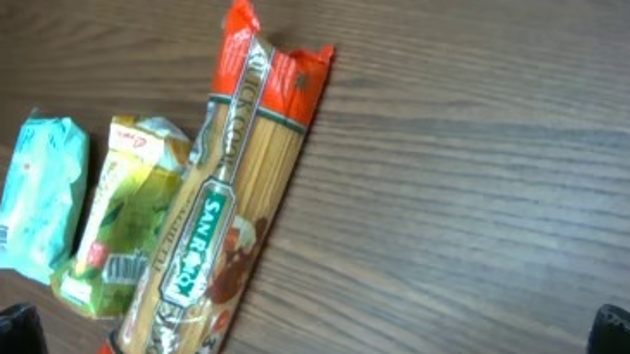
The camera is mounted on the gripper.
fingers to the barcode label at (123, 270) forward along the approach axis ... 23.1 centimetres
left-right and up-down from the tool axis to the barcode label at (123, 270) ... left: 12.9 centimetres, then down: 17.1 centimetres
